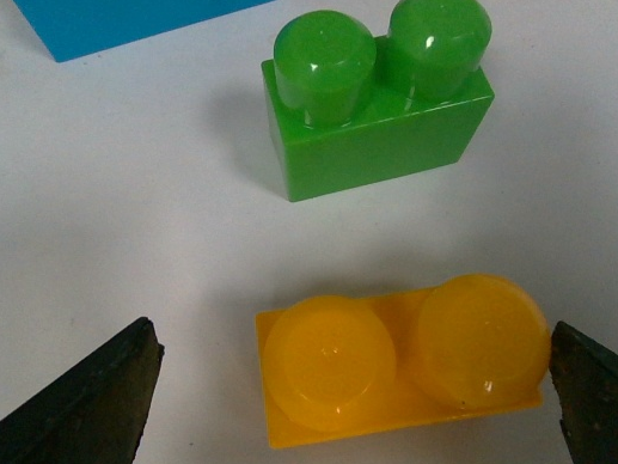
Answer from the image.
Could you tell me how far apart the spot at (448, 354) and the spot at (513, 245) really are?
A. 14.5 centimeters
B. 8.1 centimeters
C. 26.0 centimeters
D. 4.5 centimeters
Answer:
B. 8.1 centimeters
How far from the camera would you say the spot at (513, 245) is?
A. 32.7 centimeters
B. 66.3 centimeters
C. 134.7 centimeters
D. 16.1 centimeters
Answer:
D. 16.1 centimeters
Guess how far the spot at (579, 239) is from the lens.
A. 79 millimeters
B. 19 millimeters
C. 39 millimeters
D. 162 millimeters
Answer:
D. 162 millimeters
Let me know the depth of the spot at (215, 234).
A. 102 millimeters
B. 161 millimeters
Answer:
B. 161 millimeters
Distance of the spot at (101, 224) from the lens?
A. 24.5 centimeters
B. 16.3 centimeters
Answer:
B. 16.3 centimeters
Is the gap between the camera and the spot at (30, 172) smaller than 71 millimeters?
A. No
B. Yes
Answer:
A. No
